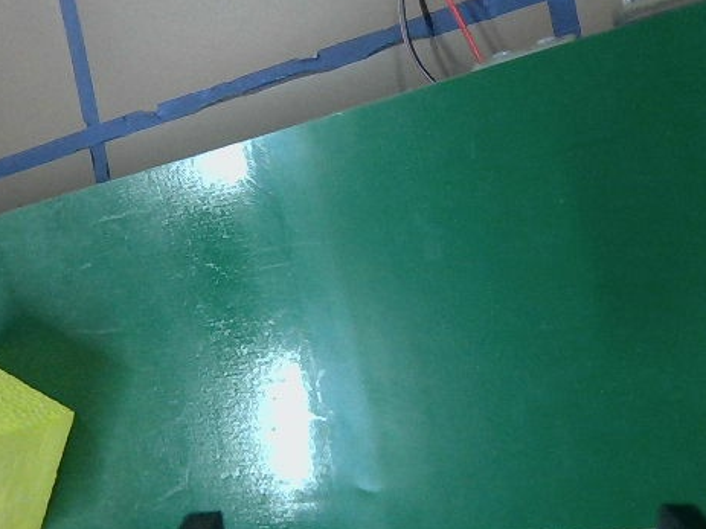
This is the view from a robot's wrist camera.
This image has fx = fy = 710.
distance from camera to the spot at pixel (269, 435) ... 10.2 inches.
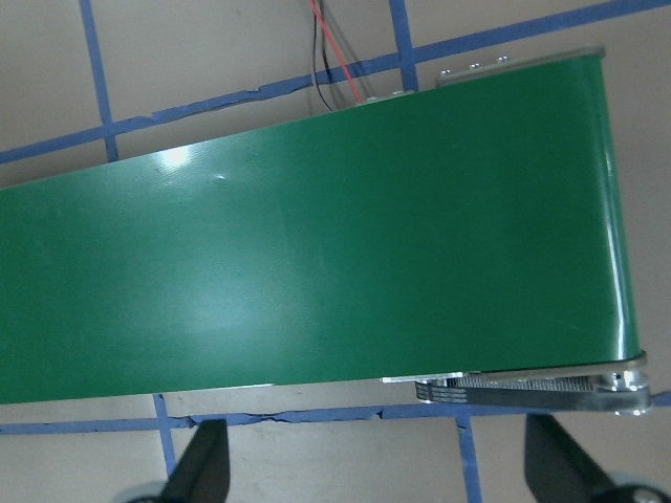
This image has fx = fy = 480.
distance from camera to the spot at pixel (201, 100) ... 14.1 inches.
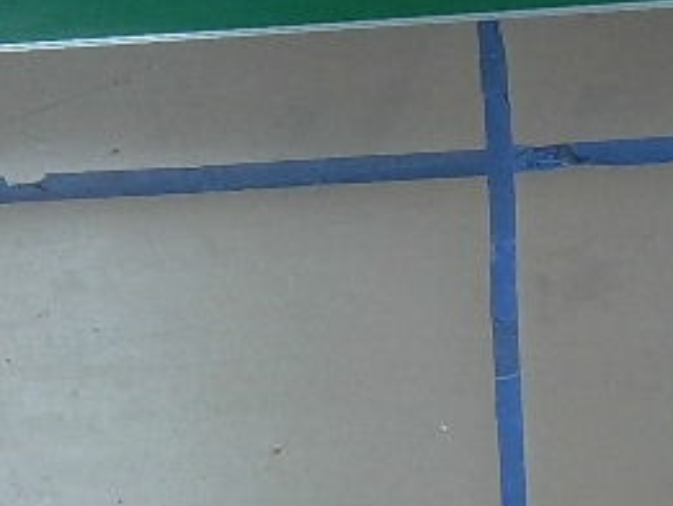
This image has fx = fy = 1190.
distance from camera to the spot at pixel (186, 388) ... 18.9 inches.
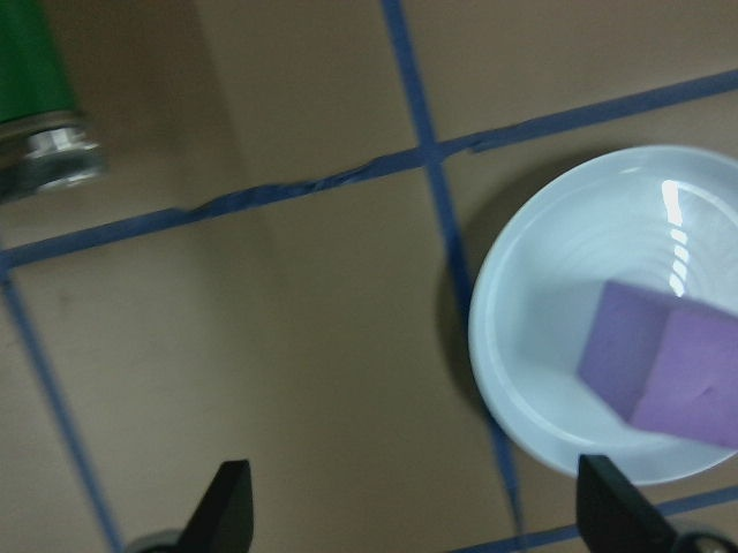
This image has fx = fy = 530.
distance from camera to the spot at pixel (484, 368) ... 11.6 inches.
